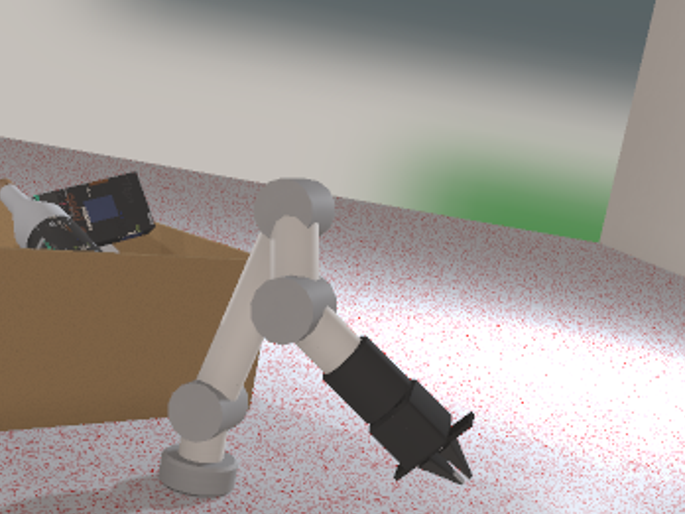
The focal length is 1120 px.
<question>The box at pixel <105, 207>: less than 0.8 meters from camera? Yes or no?</question>
<answer>No.</answer>
<question>Estimate how far from the lens point <258, 211> is. Report lengths in meters.</question>
<answer>1.18 meters.</answer>
<question>From where this photo was taken, how far away is point <136, 402> in meters?</question>
<answer>1.45 meters.</answer>
<question>Tell me the distance between the camera and point <109, 497>. Report lengths in meters.</question>
<answer>1.17 meters.</answer>
<question>does point <36, 318> exceed 1.7 meters in distance from the camera
Yes or no?</question>
<answer>No.</answer>
<question>From where this photo was taken, how far away is point <107, 408> in meters?</question>
<answer>1.42 meters.</answer>
<question>What's the range from the camera to point <101, 355> in meters?</question>
<answer>1.39 meters.</answer>
<question>Estimate the camera's range to point <77, 329>. Report lengths in meters.</question>
<answer>1.36 meters.</answer>
